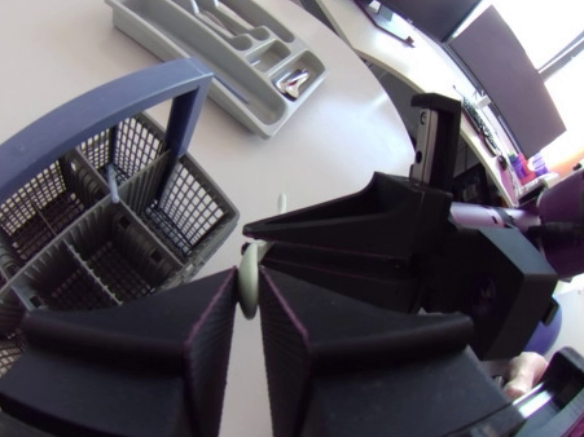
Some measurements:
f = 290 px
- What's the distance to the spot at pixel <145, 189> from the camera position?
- 22.0 cm
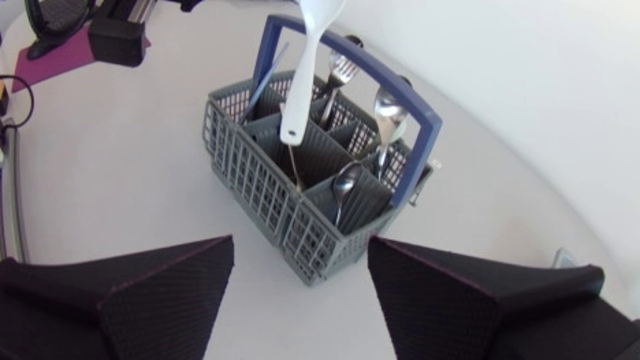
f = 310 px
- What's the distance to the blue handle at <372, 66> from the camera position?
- 23.0 cm
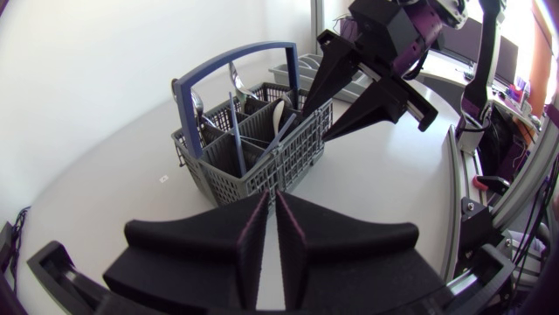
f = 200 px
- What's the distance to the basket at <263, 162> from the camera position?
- 20.7 cm
